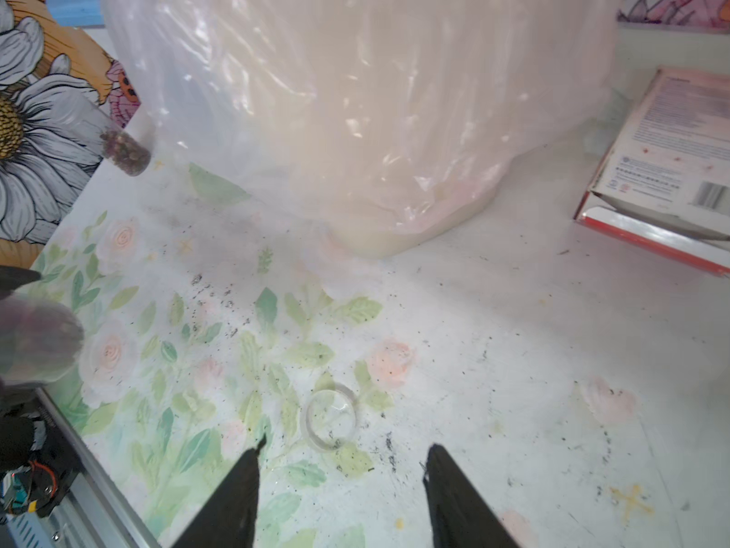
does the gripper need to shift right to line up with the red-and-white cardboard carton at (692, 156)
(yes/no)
yes
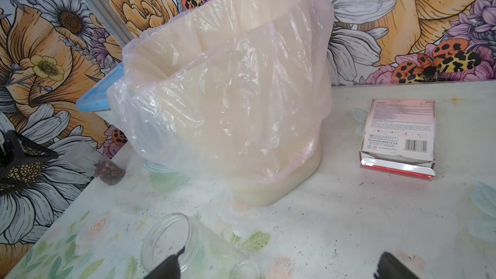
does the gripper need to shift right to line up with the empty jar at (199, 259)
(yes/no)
no
